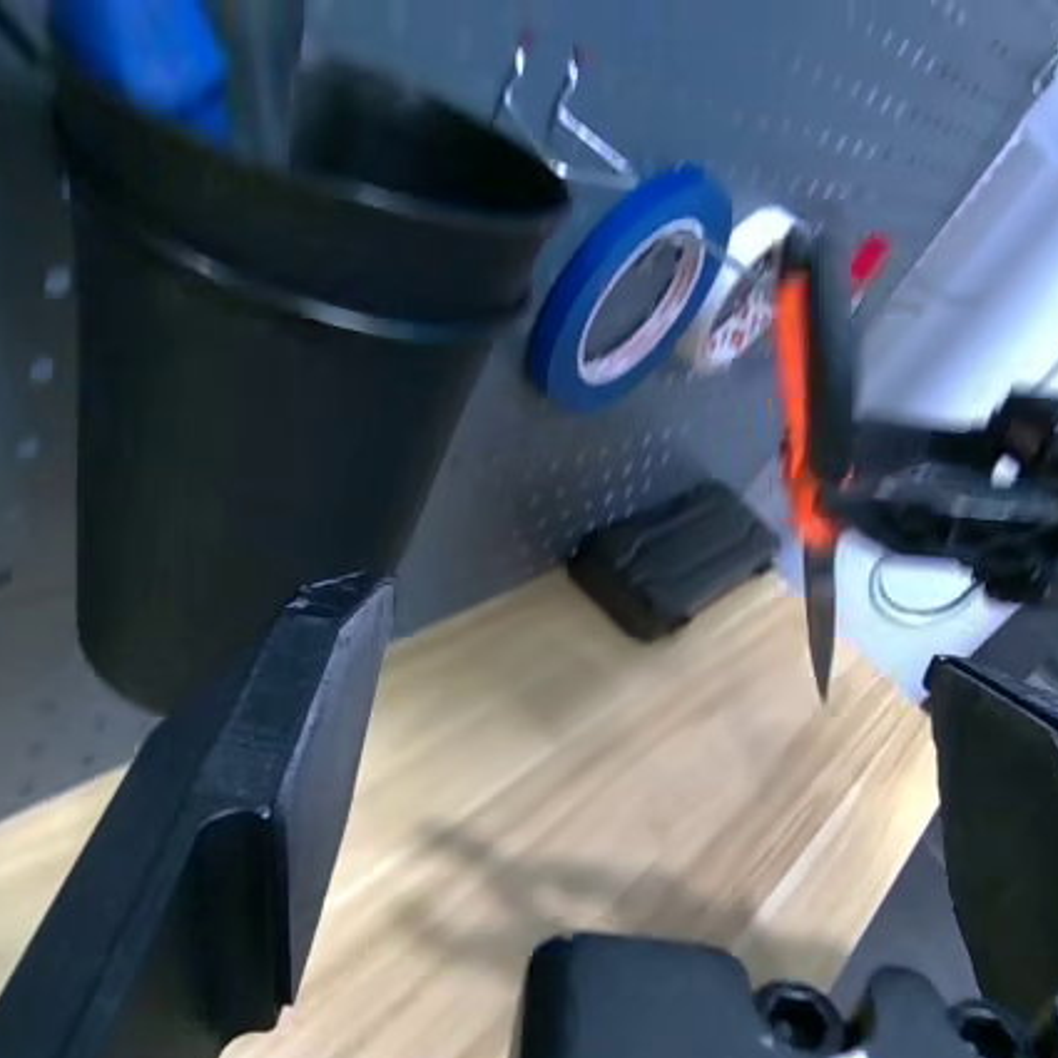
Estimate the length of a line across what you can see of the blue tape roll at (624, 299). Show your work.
Actual size ≈ 11.2 cm
Edge pixels: (555, 398), (709, 178)
Size in pixels = sqrt((709 - 555)^2 + (398 - 178)^2) = 269 px
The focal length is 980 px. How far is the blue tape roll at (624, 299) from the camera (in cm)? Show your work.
Distance from the camera = focal length * actual size / size in pixels = 980 * 11.2 / 269 = 40.8 cm
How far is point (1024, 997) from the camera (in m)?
0.094
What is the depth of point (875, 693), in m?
0.744
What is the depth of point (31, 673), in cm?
32.2
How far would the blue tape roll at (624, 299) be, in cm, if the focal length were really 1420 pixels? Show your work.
Distance from the camera = focal length * actual size / size in pixels = 1420 * 11.2 / 269 = 59.1 cm
